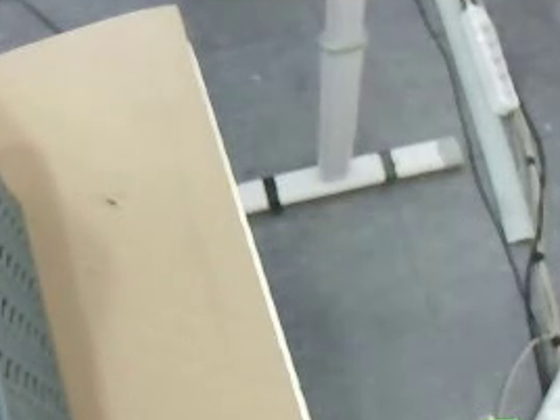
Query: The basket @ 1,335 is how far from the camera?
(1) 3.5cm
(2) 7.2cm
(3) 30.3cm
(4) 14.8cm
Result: (3) 30.3cm
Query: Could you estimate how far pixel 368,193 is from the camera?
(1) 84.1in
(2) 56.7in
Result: (2) 56.7in
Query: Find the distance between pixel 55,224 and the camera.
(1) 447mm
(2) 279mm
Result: (1) 447mm
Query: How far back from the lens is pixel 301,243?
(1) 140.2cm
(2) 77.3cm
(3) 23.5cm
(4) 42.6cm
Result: (1) 140.2cm
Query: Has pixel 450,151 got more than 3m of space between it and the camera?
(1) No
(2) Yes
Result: (1) No
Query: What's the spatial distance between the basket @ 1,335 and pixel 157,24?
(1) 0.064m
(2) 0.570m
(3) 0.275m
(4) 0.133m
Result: (3) 0.275m
